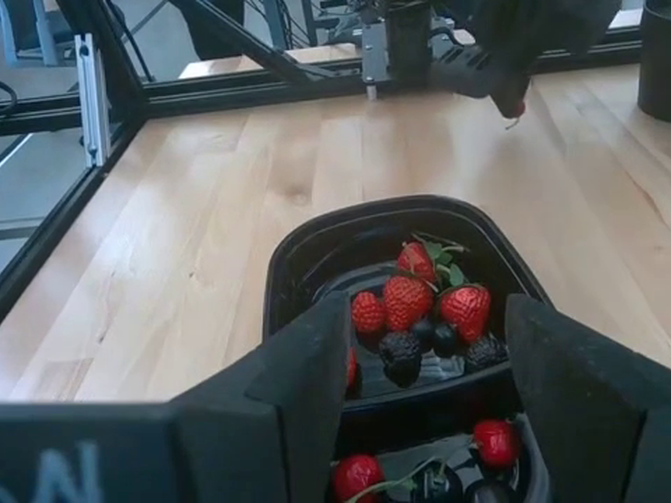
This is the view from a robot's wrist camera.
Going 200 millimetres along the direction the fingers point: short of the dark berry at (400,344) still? Nope
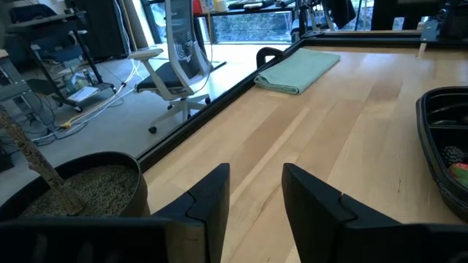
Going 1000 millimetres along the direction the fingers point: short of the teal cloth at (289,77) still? Nope
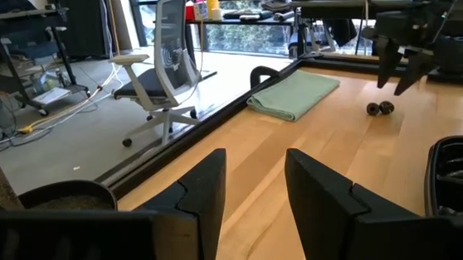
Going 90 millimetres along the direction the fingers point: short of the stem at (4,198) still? Nope
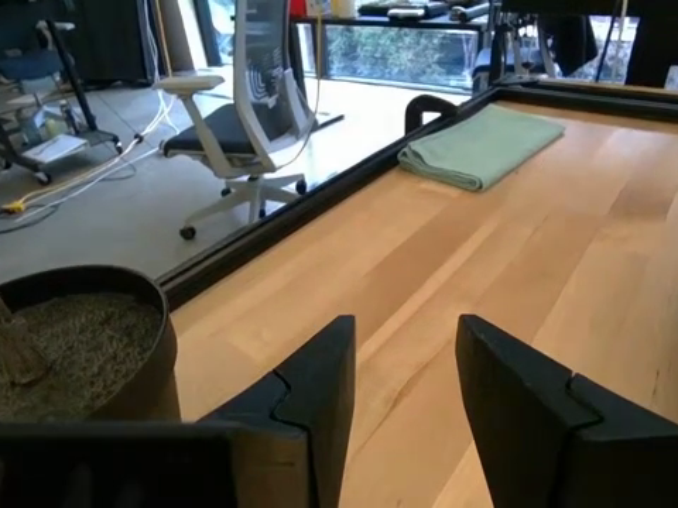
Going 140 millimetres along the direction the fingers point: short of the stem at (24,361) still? Nope
